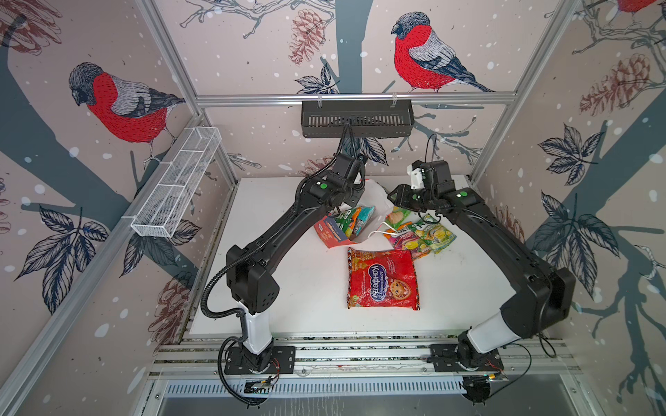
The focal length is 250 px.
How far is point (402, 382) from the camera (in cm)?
71.5
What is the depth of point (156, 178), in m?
0.738
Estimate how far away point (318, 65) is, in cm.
88.4
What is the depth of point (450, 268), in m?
0.952
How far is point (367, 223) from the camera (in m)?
0.935
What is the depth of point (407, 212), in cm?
105.3
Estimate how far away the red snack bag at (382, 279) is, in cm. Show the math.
Real span ≈ 23.4 cm
Edges: (348, 278), (417, 280)
Span in the image = √((417 - 348)² + (280 - 278)²) = 69 px
Distance from the camera = focal length × real span / span in the image = 250 × 23.4 / 69 = 84.8 cm
